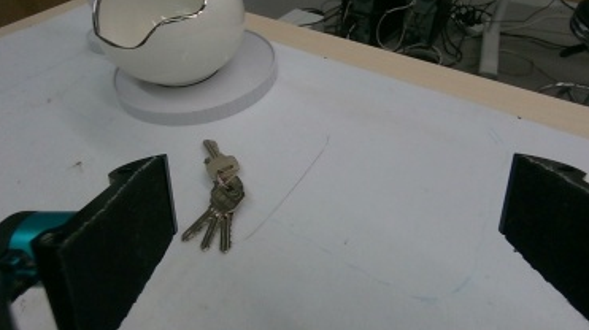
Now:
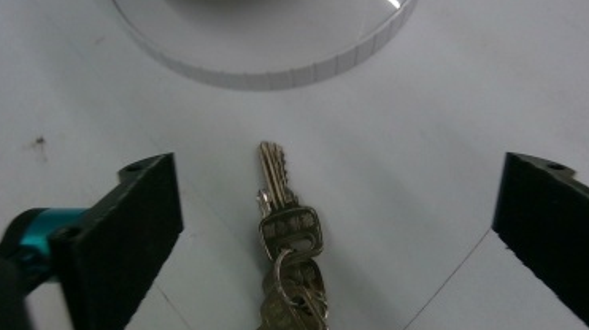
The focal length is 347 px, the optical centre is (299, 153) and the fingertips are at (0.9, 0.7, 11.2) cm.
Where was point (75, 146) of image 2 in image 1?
[100, 162]
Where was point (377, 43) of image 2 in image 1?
[256, 96]
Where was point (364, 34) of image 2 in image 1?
[249, 88]
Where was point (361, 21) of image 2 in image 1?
[247, 85]
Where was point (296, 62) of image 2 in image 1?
[217, 104]
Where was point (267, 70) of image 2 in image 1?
[203, 108]
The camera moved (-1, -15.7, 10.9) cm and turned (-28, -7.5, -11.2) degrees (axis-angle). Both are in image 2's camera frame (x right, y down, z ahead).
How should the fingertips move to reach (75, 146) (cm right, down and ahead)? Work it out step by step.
Match in image 1: (100, 162)
Lens distortion: small
With the camera's turn undone = (100, 162) rotated by (28, 7.5, 11.2) degrees = (154, -53)
Shift in y = -53 - 146 = -199 px
Pixels from centre = -53 - 153 = -206 px
Depth = (focal length × move down - pixels from centre × move ahead) / shift = (347 × (-15.7) - (-206) × 10.9) / (-199) = (-5447.9 - (-2245.4)) / (-199) = -3202.5 / (-199) = 16.1 cm
Right of the camera = (x - centre x) × depth / focal length = (75 - 299) × 16.1 / 347 = -10.4 cm
Down from the camera = (y - centre y) × depth / focal length = (146 - 153) × 16.1 / 347 = -0.3 cm
From the fingertips = (right, down, depth) - fingertips = (-10.4, -0.3, 16.1) - (0.9, 0.7, 11.2) = (-11.3, -1.0, 4.9) cm
Would closing now pinch that exact spot? no
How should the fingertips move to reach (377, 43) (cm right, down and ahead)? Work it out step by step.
Match in image 1: (256, 96)
Lens distortion: small
With the camera's turn undone = (256, 96) rotated by (28, 7.5, 11.2) degrees = (332, -114)
Shift in y = -114 - 43 = -157 px
Pixels from centre = -114 - 153 = -267 px
Depth = (focal length × move down - pixels from centre × move ahead) / shift = (347 × (-15.7) - (-267) × 10.9) / (-157) = (-5447.9 - (-2910.3)) / (-157) = -2537.6 / (-157) = 16.2 cm
Right of the camera = (x - centre x) × depth / focal length = (377 - 299) × 16.2 / 347 = 3.6 cm
Down from the camera = (y - centre y) × depth / focal length = (43 - 153) × 16.2 / 347 = -5.1 cm
From the fingertips = (right, down, depth) - fingertips = (3.6, -5.1, 16.2) - (0.9, 0.7, 11.2) = (2.7, -5.8, 5.0) cm
Would closing now pinch that exact spot? no
